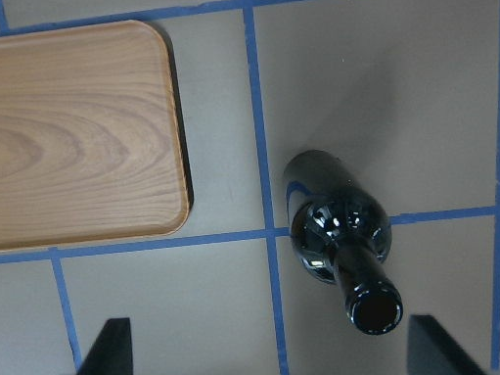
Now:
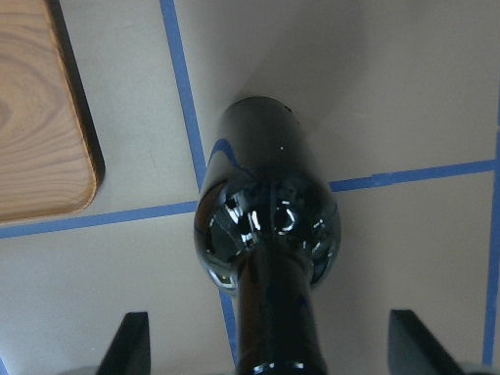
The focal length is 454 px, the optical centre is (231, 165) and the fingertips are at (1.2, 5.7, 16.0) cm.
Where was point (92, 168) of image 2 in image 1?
[187, 199]
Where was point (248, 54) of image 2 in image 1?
[310, 119]
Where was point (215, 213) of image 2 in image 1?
[307, 223]
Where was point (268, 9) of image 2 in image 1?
[327, 88]
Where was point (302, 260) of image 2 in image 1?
[371, 248]
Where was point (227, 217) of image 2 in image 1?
[315, 224]
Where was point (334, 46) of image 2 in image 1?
[373, 116]
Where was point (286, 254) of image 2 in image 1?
[360, 243]
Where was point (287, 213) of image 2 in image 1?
[357, 221]
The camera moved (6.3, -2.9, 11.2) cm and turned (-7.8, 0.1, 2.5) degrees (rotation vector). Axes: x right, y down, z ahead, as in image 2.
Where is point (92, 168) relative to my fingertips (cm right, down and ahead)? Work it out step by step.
In image 1: (187, 199)
Lens distortion: small
Without the rotation = (187, 199) rotated by (7.8, -0.1, -2.5) degrees = (186, 139)
Parallax in x = 186 - 92 = 94 px
Pixels from centre = 186 - 231 = -45 px
Depth = (focal length * move right - pixels from centre * move ahead) / parallax = (454 * 6.3 - (-45) * 11.2) / 94 = (2860.2 - (-504)) / 94 = 3364.2 / 94 = 35.8 cm
Right of the camera = (x - centre x) * depth / focal length = (92 - 231) * 35.8 / 454 = -11.0 cm
Down from the camera = (y - centre y) * depth / focal length = (168 - 165) * 35.8 / 454 = 0.2 cm
Offset = (right, down, depth) - fingertips = (-11.0, 0.2, 35.8) - (1.2, 5.7, 16.0) = (-12.2, -5.5, 19.8) cm
Between the fingers? no
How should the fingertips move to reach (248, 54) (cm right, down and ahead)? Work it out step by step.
In image 1: (310, 119)
Lens distortion: small
Without the rotation = (310, 119) rotated by (7.8, -0.1, -2.5) degrees = (308, 52)
Parallax in x = 308 - 248 = 60 px
Pixels from centre = 308 - 231 = 77 px
Depth = (focal length * move right - pixels from centre * move ahead) / parallax = (454 * 6.3 - 77 * 11.2) / 60 = (2860.2 - 862.4) / 60 = 1997.8 / 60 = 33.3 cm
Right of the camera = (x - centre x) * depth / focal length = (248 - 231) * 33.3 / 454 = 1.2 cm
Down from the camera = (y - centre y) * depth / focal length = (54 - 165) * 33.3 / 454 = -8.1 cm
Offset = (right, down, depth) - fingertips = (1.2, -8.1, 33.3) - (1.2, 5.7, 16.0) = (0.0, -13.8, 17.3) cm
Between the fingers? no
